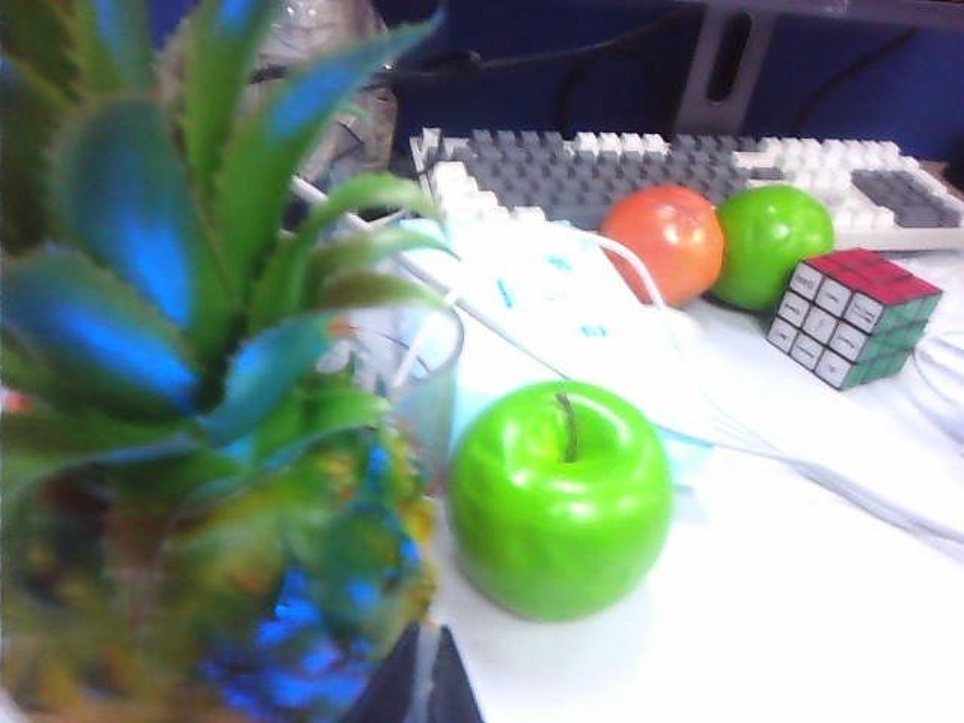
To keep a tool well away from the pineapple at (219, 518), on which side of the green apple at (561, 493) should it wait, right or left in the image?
right
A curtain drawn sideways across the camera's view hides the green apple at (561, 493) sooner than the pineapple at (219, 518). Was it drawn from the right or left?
right
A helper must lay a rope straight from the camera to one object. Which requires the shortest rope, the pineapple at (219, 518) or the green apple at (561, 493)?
the pineapple
